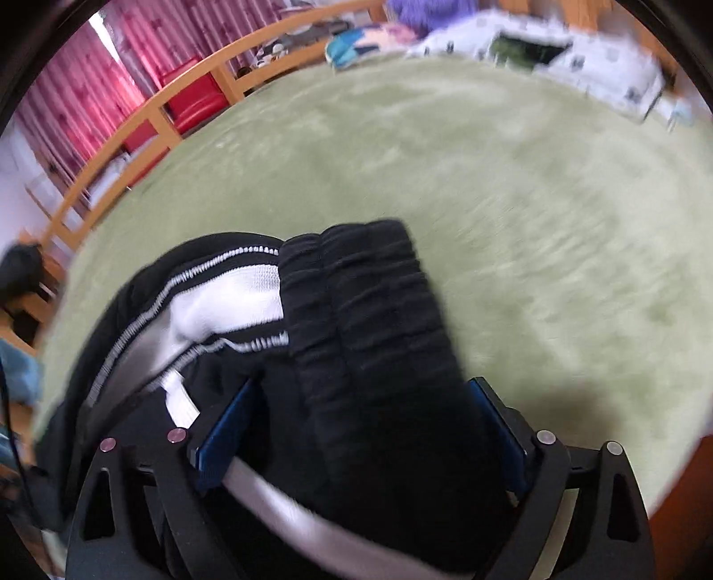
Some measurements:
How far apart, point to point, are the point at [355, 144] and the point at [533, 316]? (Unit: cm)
approx. 24.3 centimetres
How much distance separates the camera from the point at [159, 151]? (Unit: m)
approx. 0.687 metres
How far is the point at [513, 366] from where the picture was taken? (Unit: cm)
approx. 11.1 centimetres
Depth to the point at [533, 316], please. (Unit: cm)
approx. 11.8 centimetres
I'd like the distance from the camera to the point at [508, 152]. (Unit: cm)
approx. 18.3 centimetres
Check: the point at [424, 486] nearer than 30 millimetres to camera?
no
